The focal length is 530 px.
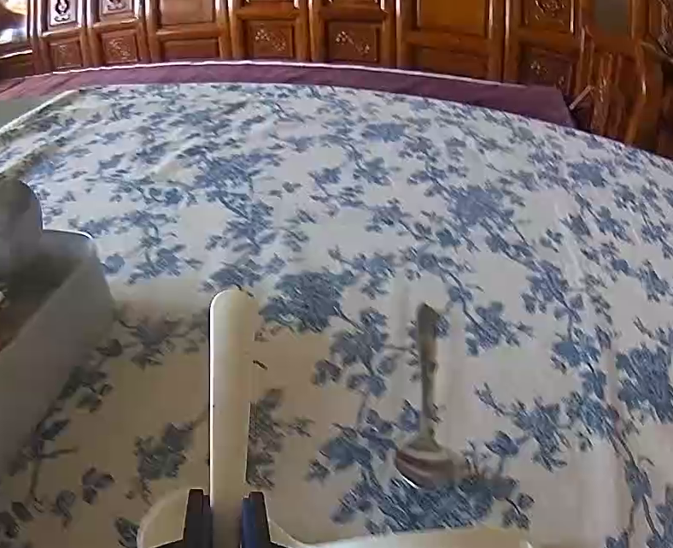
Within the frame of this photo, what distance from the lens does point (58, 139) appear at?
595mm

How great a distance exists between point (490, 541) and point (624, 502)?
87 millimetres

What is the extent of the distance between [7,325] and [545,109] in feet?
3.582

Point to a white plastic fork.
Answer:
(231, 385)

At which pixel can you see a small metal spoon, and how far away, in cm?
(430, 415), 26.7 cm

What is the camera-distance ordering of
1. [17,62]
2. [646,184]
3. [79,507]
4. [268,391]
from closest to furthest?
[79,507] < [268,391] < [646,184] < [17,62]

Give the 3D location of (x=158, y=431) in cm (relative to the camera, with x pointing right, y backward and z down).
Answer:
(-9.0, -24.9, 8.0)

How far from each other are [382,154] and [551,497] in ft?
1.253

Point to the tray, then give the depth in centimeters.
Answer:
(24,385), 23.3 centimeters

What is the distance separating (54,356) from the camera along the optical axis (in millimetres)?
257

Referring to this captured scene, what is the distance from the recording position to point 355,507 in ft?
0.726

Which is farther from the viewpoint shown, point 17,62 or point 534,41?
point 17,62

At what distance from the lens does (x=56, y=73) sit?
1.442m

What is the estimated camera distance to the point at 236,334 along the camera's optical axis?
0.364 ft

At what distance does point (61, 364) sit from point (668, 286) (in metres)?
0.454

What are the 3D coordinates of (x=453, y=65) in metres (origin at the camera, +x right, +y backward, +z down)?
(0.310, -1.234, -0.527)

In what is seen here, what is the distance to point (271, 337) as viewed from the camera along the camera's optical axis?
0.310 metres

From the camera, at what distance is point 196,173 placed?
1.606 feet

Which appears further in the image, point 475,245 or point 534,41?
point 534,41

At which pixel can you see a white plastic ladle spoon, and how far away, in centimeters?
(425, 545), 18.6 centimeters

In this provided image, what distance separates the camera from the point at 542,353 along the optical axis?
0.309 meters
